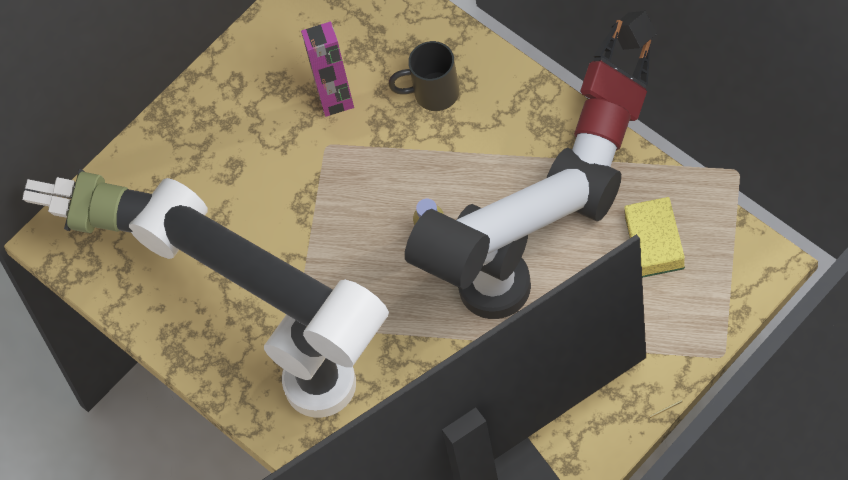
[request] Quick one: depth of the box at (327, 68)? [feet]
[reply] Relative to the camera, the box at (327, 68) sits at a depth of 12.5 feet.
[request] Quick one: depth of the point at (513, 427)? [feet]
[reply] Relative to the camera, the point at (513, 427) sits at a depth of 11.5 feet.
[request] Quick one: depth of the point at (455, 451)? [feet]
[reply] Relative to the camera, the point at (455, 451) sits at a depth of 11.1 feet.
[request] Quick one: depth of the mug at (430, 76)? [feet]
[reply] Relative to the camera, the mug at (430, 76) sits at a depth of 13.0 feet.
[request] Quick one: depth of the sponge at (656, 236)? [feet]
[reply] Relative to the camera, the sponge at (656, 236) sits at a depth of 12.3 feet.
[request] Quick one: depth of the point at (397, 425)? [feet]
[reply] Relative to the camera, the point at (397, 425) sits at a depth of 10.8 feet.
[request] Distance, the sponge at (656, 236) to the mug at (430, 76)? [feet]
[reply] The straight-line distance between the sponge at (656, 236) and the mug at (430, 76) is 1.5 feet.
[request] Is the point at (323, 344) or the point at (110, 438) the nearer one?
[reply] Out of the point at (323, 344) and the point at (110, 438), closest to the camera is the point at (323, 344).
